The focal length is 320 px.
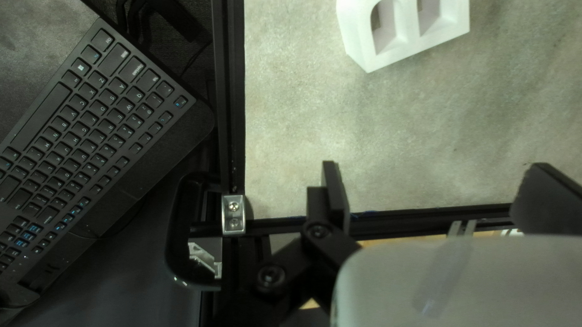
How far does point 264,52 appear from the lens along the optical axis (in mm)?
216

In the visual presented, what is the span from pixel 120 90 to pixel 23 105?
11.8cm

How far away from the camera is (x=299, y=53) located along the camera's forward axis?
220 mm

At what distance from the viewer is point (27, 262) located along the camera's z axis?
493 millimetres

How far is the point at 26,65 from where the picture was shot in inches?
14.07

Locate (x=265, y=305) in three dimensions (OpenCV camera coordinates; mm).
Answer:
(-7, 39, 91)

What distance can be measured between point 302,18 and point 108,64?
255 millimetres

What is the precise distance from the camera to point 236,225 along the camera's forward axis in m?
0.279

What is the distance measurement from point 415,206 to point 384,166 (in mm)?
67

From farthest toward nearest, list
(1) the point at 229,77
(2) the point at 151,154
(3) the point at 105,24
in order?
1. (2) the point at 151,154
2. (3) the point at 105,24
3. (1) the point at 229,77

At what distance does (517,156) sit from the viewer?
1.016 ft

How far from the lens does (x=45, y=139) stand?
0.391 meters

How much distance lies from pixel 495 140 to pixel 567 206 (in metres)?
0.194

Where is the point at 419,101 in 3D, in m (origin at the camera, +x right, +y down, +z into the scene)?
(0.102, -0.050, 0.257)

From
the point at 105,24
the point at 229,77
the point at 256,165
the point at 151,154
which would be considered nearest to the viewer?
the point at 229,77

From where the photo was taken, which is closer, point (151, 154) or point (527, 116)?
point (527, 116)

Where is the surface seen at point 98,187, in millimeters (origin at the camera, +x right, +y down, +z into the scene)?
(-259, 30, 435)

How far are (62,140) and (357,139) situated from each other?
1.170 ft

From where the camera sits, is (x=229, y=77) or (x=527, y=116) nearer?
(x=229, y=77)

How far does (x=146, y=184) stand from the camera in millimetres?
462

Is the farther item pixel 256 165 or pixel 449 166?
pixel 449 166

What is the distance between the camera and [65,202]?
0.441 m

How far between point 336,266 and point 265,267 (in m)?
0.021
